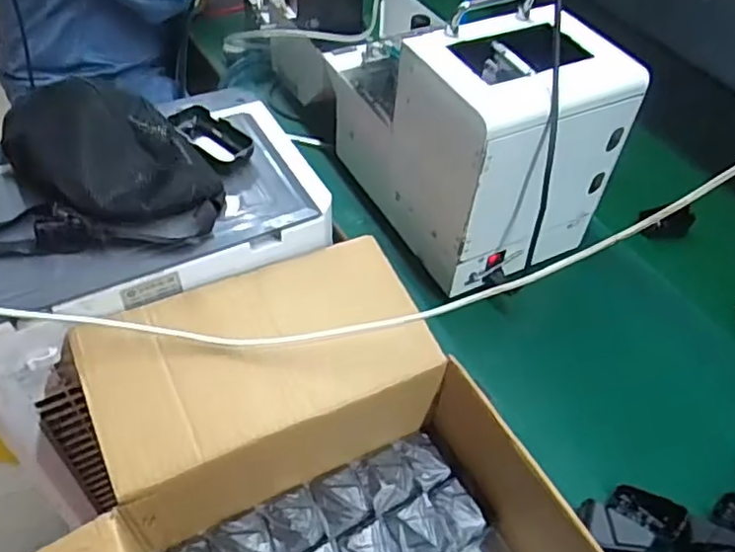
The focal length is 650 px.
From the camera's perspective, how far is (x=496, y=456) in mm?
701

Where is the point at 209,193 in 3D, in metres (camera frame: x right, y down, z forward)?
(-0.176, -0.093, 0.727)

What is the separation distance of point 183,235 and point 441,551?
449 mm

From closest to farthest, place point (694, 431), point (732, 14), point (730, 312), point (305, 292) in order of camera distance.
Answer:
point (305, 292) < point (694, 431) < point (730, 312) < point (732, 14)

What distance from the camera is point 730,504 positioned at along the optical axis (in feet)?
2.36

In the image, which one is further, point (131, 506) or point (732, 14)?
point (732, 14)

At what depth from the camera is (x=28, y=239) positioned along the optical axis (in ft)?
2.25

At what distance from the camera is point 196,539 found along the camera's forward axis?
0.71 meters

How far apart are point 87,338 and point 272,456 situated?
0.806 ft

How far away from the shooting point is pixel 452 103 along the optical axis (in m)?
0.65

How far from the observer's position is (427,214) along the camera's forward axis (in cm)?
80.5

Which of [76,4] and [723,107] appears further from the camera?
[723,107]

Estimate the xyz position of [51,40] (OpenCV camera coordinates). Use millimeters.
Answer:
(-588, -437, 1218)

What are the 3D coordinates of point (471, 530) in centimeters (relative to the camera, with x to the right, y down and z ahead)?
(11.8, 29.0, 73.5)

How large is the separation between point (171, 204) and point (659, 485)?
0.67 m

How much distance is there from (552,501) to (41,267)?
0.57 metres

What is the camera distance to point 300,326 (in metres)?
0.73

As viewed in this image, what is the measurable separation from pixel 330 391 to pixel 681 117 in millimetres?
1313

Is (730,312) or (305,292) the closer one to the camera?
(305,292)

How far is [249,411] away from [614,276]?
2.073ft

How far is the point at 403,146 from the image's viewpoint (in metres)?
0.80

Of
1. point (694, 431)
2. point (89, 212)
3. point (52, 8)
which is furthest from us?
point (52, 8)

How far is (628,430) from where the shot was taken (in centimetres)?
87.8
